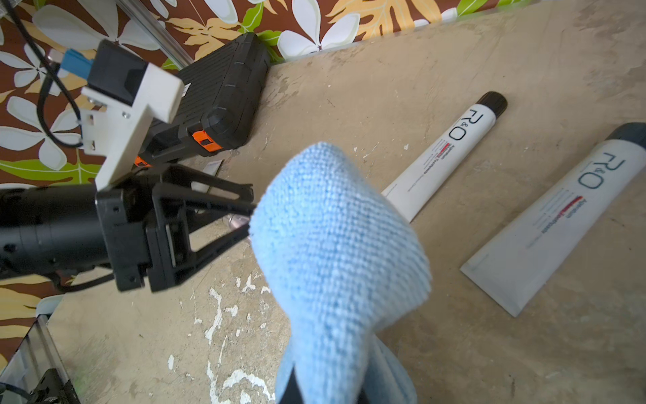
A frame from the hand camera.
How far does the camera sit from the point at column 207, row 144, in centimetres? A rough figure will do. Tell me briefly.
Somewhere near 46 cm.
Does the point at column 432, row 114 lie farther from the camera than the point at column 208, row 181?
Yes
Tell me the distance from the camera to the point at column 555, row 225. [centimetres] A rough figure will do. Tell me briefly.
Somewhere near 18 cm.
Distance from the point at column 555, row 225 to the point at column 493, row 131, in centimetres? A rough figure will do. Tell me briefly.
About 12 cm apart.
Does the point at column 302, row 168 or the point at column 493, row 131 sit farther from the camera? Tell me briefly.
The point at column 493, row 131, by depth.
